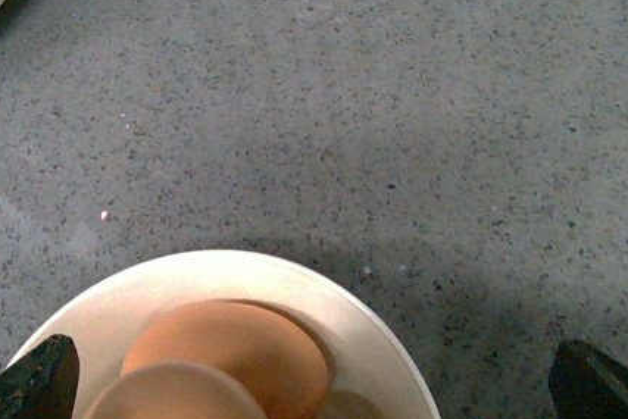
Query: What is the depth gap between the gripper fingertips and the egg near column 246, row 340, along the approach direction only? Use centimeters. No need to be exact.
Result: I'd say 4 centimeters.
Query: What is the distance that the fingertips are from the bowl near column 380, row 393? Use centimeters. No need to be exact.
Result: The bowl near column 380, row 393 is 6 centimeters away.
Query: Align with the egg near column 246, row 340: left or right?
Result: Hmm, left.
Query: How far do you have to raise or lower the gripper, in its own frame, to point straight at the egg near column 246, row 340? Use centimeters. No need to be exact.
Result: Shift 3 centimeters down.
